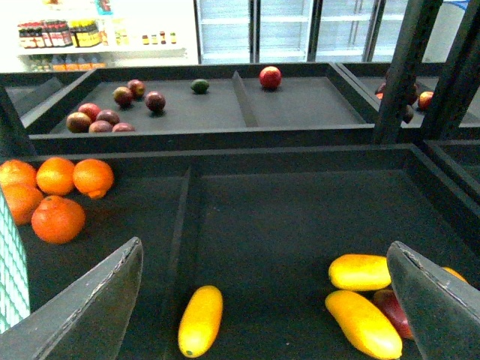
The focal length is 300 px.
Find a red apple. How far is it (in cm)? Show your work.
Pixel: (270, 76)
Edges: (270, 66), (270, 90)
Size in the image = 90 − 66 = 24 px
Real size ≈ 10.8 cm
Distance = focal length × real size / size in the image = 300 × 10.8 / 24 = 135.0 cm
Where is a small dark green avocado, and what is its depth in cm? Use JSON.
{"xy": [200, 86], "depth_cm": 134.2}
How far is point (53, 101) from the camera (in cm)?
115.8
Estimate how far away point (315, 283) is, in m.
0.547
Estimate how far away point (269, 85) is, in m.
1.367
